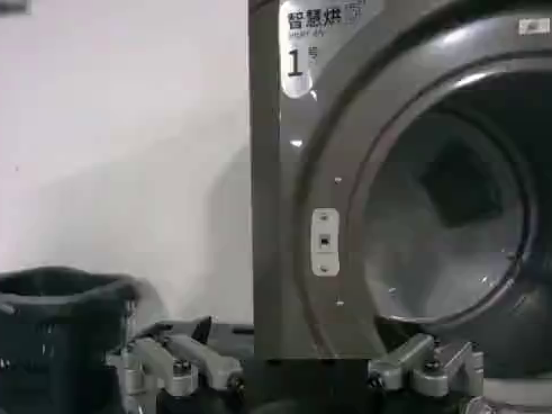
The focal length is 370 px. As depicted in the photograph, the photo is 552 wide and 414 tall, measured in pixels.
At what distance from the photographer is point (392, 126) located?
14.9 centimetres

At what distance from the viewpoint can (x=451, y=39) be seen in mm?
147

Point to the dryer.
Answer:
(407, 169)

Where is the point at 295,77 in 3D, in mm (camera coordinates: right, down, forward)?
(7, -50, 144)

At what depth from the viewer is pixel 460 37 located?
0.147 meters

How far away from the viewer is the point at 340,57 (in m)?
0.144

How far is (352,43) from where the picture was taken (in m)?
0.143

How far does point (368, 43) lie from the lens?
0.143 m

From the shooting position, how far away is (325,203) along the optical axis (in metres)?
0.149

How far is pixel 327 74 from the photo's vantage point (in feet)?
0.472

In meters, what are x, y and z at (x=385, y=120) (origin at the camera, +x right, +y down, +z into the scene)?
(0.043, -0.034, 0.148)
